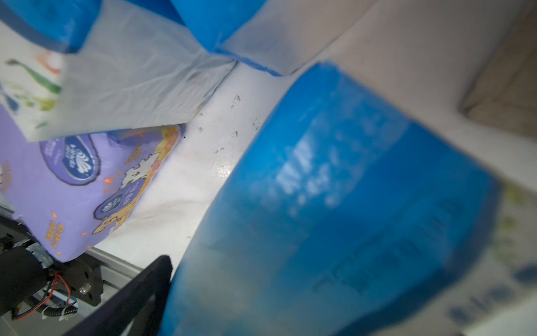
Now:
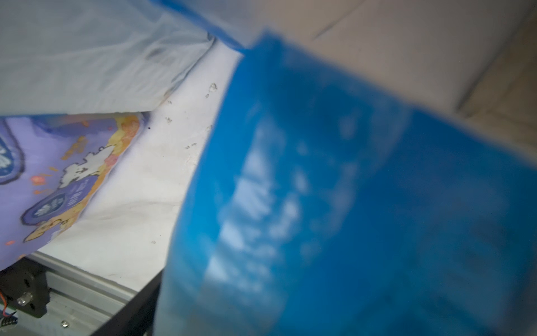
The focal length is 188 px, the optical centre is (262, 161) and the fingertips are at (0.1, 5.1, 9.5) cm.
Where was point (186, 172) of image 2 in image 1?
[216, 173]
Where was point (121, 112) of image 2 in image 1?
[165, 125]
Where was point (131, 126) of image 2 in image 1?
[171, 136]
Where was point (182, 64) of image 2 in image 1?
[212, 82]
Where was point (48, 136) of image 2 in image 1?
[118, 146]
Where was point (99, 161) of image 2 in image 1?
[148, 166]
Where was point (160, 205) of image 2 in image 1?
[194, 203]
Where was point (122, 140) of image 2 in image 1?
[165, 148]
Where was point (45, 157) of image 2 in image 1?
[114, 163]
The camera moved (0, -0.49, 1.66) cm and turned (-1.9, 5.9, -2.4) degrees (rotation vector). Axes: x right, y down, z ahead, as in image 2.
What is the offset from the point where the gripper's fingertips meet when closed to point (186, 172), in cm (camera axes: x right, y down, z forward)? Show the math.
Match in image 1: (216, 173)
Lens distortion: small
Corrected for the turn = (216, 173) rotated by (1.9, -5.9, 2.4) degrees = (195, 165)
Disparity in x = 195 - 186 = 9 px, too small to triangulate
Estimated depth: about 13.5 cm
Right of the camera = (x - centre x) * depth / focal length = (186 - 262) * 13.5 / 188 = -5.5 cm
Down from the camera = (y - centre y) * depth / focal length = (172 - 161) * 13.5 / 188 = 0.8 cm
Offset = (right, down, depth) - fingertips = (-5.5, 0.8, 13.5) - (0.1, 5.1, 9.5) = (-5.6, -4.3, 4.0) cm
Between the fingers? no
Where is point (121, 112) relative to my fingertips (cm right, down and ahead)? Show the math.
Match in image 1: (165, 125)
Lens distortion: small
Corrected for the turn = (165, 125) rotated by (1.9, -5.9, 2.4) degrees = (140, 111)
Disparity in x = 140 - 121 = 19 px
Pixels from centre = 140 - 262 = -122 px
Depth = (focal length * move right - pixels from centre * move ahead) / disparity = (188 * 0 - (-122) * 1.66) / 19 = (0 - (-202.52)) / 19 = 202.52 / 19 = 10.7 cm
Right of the camera: about -8.0 cm
Down from the camera: about -2.5 cm
Offset = (right, down, depth) - fingertips = (-8.0, -2.5, 10.7) - (0.1, 5.1, 9.5) = (-8.1, -7.6, 1.2) cm
Between the fingers? no
